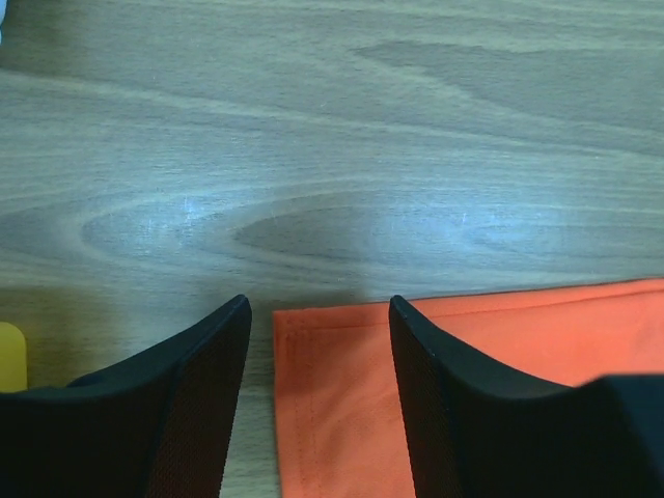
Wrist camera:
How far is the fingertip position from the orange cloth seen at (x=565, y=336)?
approximately 11.8 cm

